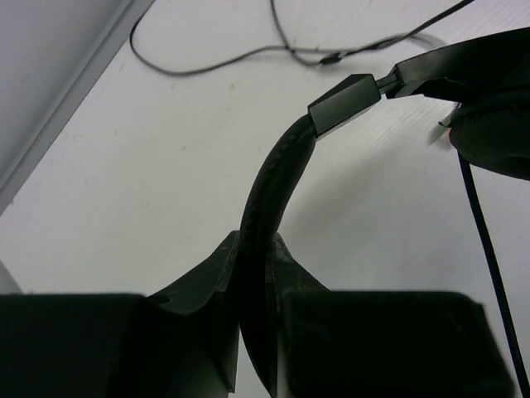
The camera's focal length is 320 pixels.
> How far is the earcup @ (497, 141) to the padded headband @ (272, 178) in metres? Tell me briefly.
Just about 0.078 m.
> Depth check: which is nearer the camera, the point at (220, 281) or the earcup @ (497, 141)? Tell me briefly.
Looks like the point at (220, 281).
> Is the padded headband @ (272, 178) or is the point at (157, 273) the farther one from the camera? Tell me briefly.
It would be the point at (157, 273).
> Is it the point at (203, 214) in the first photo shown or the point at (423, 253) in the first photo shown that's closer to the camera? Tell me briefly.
Closer: the point at (423, 253) in the first photo shown
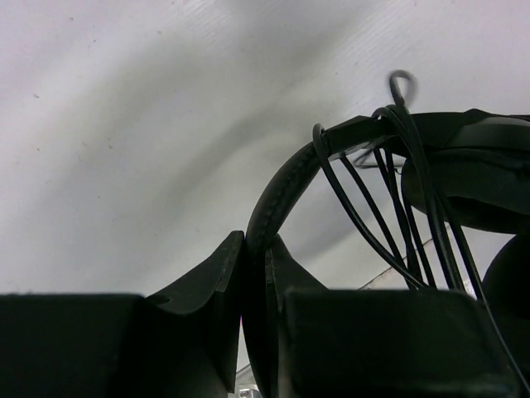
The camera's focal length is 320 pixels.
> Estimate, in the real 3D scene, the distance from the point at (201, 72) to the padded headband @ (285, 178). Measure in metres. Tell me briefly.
That's roughly 0.160 m.
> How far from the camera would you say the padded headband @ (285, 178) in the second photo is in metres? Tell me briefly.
The depth is 0.126 m.
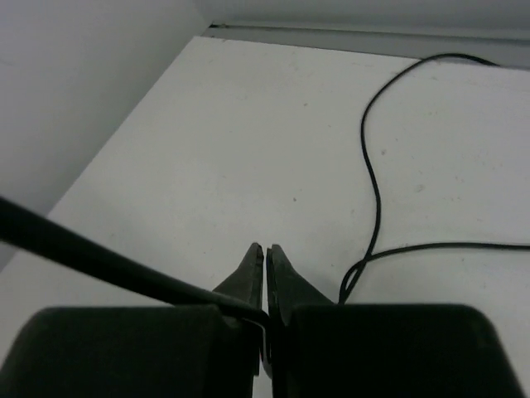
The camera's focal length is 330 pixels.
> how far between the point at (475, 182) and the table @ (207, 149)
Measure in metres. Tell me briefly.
Estimated: 0.263 m.
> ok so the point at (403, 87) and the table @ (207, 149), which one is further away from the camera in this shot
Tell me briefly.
My answer is the table @ (207, 149).
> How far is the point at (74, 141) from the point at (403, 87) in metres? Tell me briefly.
Roughly 0.537 m in a straight line.
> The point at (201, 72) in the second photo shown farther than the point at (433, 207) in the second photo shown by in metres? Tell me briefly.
Close to 0.108 m.
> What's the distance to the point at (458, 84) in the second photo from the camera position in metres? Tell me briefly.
Looks like 0.293 m.
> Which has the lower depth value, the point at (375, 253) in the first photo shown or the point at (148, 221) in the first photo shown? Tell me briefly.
The point at (375, 253) in the first photo shown is in front.
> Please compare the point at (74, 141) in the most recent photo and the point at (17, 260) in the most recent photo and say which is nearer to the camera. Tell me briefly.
I'd say the point at (17, 260) in the most recent photo.
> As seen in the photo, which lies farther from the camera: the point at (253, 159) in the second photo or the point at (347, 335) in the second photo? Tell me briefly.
The point at (253, 159) in the second photo is more distant.
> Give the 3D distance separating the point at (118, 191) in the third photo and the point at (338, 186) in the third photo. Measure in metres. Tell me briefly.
I get 0.295 m.
